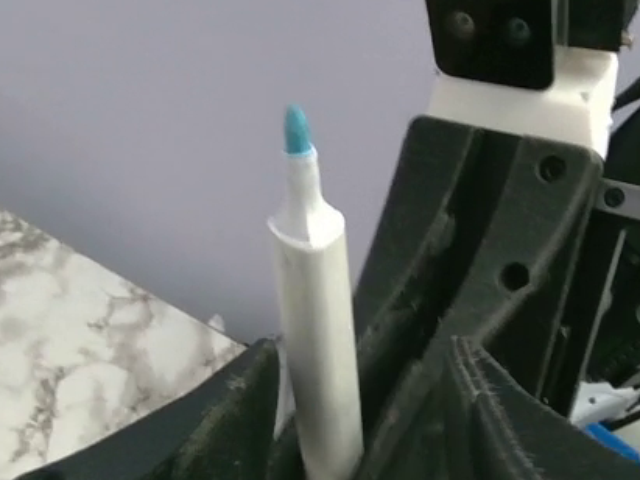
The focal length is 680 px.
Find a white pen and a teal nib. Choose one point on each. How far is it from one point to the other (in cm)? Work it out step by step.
White pen: at (305, 225), depth ≈ 10.6 cm
Teal nib: at (296, 123), depth ≈ 10.1 cm
Difference across the image ≈ 1.5 cm
Depth difference = 10.6 − 10.1 = 0.5 cm
Straight-line distance = √(difference across the image² + depth difference²) = √(1.5² + 0.5²) = 1.6 cm
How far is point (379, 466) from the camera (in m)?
0.144
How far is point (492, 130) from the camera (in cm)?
19.9
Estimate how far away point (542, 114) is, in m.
0.207
